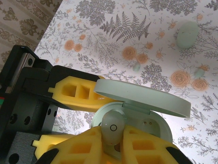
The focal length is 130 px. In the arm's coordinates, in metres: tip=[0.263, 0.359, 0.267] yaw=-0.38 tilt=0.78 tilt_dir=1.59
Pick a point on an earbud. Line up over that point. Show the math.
Earbud: pixel (112, 123)
Spot straight below the gripper: (111, 132)
Error right in the image ≈ 0.006 m
Error up in the image ≈ 0.007 m
Image right, in the arm's axes = (cos(yaw), sin(yaw)) = (cos(-0.38), sin(-0.38)) = (0.929, -0.371)
Image up, in the arm's axes = (-sin(yaw), cos(yaw)) = (0.371, 0.929)
Move = error right × image right + error up × image up = 0.006 × (0.929, -0.371) + 0.007 × (0.371, 0.929) = (0.008, 0.004) m
New position = tip + move = (0.263, 0.359) + (0.008, 0.004) = (0.271, 0.363) m
Length of the move = √(0.008² + 0.004²) = 0.009 m
Lined up already (within 0.02 m)? 0.009 < 0.02, so yes
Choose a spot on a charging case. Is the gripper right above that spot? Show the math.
Charging case: pixel (153, 126)
Spot straight below the gripper: (111, 132)
Error right in the image ≈ 0.028 m
Error up in the image ≈ 0.004 m
Image right, in the arm's axes = (cos(yaw), sin(yaw)) = (cos(-0.38), sin(-0.38)) = (0.929, -0.371)
Image up, in the arm's axes = (-sin(yaw), cos(yaw)) = (0.371, 0.929)
Move = error right × image right + error up × image up = 0.028 × (0.929, -0.371) + 0.004 × (0.371, 0.929) = (0.027, -0.007) m
New position = tip + move = (0.263, 0.359) + (0.027, -0.007) = (0.290, 0.352) m
Length of the move = √(0.027² + (-0.007)²) = 0.028 m
Lined up (within 0.02 m)? 0.028 ≥ 0.02, so no
